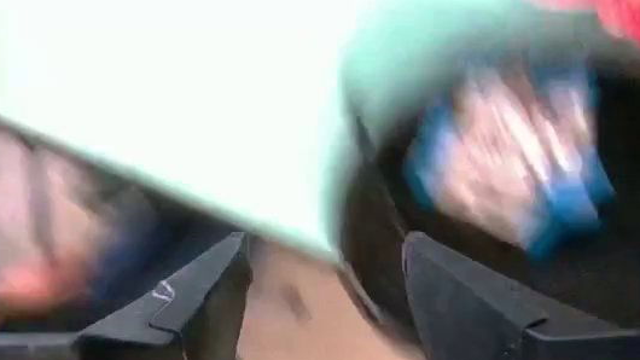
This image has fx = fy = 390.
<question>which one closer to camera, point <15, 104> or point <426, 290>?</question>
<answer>Point <426, 290>.</answer>
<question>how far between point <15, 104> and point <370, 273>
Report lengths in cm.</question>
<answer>Approximately 41.6 cm.</answer>
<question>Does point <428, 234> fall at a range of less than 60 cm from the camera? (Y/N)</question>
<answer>Y.</answer>
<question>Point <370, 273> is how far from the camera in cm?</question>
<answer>Approximately 23.0 cm.</answer>
